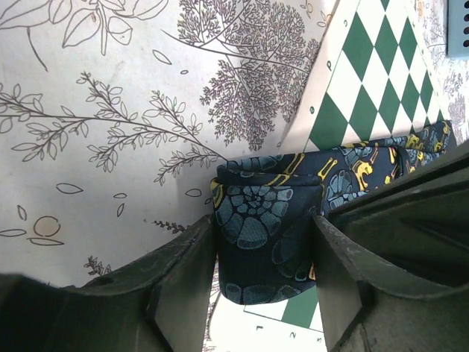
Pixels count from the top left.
Q1. The gripper tips — how far from the green-and-white chequered board at pixel column 370, row 100? Answer in m.
A1. 0.169 meters

Q2. What is the separation between the fingertips and the navy floral-print fabric necktie? Answer in m.
A2. 0.030 meters

